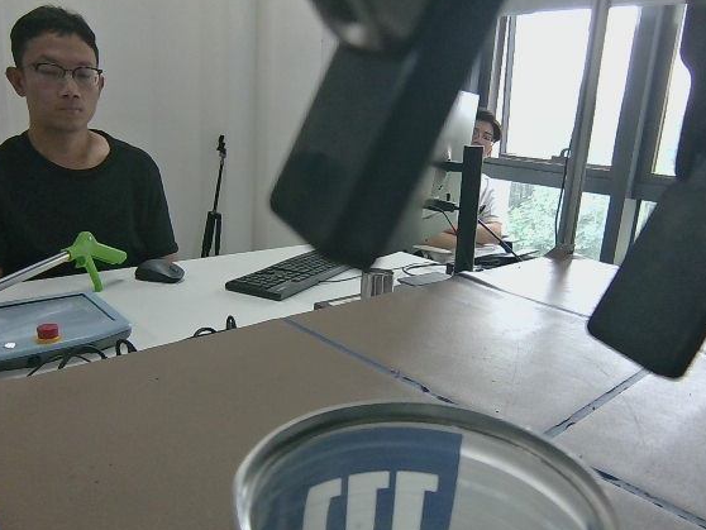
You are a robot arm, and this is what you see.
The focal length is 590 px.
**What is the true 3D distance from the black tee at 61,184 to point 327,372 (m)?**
about 0.91 m

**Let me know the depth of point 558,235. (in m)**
about 1.32 m

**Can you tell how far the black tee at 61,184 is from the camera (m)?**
about 1.29 m

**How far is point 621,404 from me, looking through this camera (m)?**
about 0.63 m

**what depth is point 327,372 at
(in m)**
about 0.67 m

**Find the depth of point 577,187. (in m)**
about 1.27 m

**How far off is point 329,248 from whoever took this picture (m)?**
about 0.18 m

